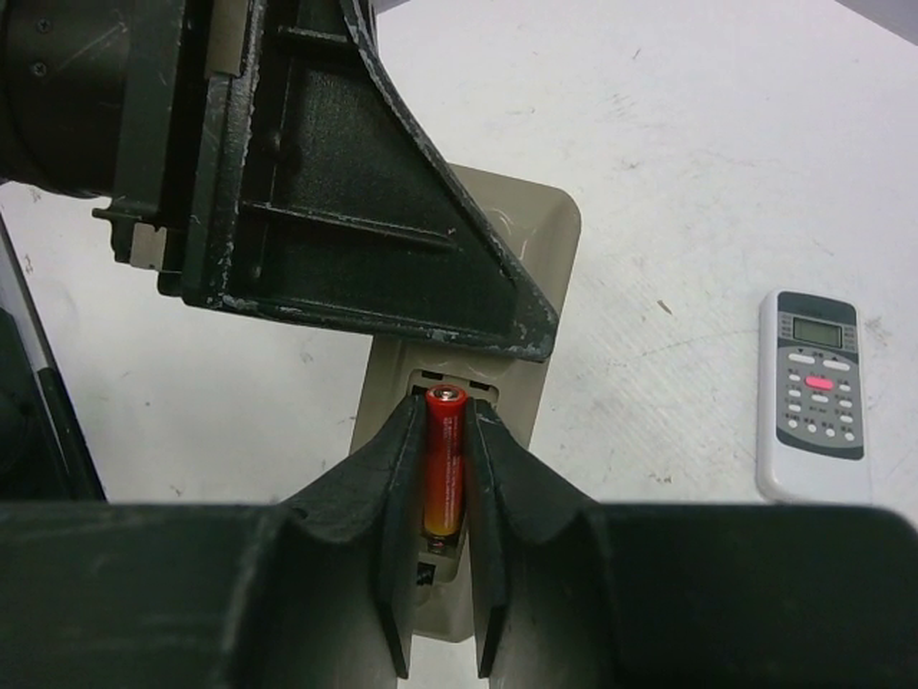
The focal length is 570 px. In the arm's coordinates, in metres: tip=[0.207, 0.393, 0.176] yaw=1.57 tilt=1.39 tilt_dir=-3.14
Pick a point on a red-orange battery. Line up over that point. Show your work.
Red-orange battery: at (443, 474)
Where the gripper would land: (444, 413)
Gap right in the picture ~ 0.000 m
Gap up in the picture ~ -0.016 m
Picture right, in the arm's axes = (cos(yaw), sin(yaw)) = (cos(1.57), sin(1.57)) = (0.001, 1.000)
Picture up, in the arm's axes = (-sin(yaw), cos(yaw)) = (-1.000, 0.001)
Move = gap right * picture right + gap up * picture up = 0.000 * (0.001, 1.000) + (-0.016) * (-1.000, 0.001) = (0.016, 0.000) m
Goal = tip + move = (0.207, 0.393) + (0.016, 0.000) = (0.223, 0.393) m
Length of the move = sqrt(0.016**2 + 0.000**2) = 0.016 m
Lined up before moving (within 0.02 m)? 0.016 < 0.02, so yes
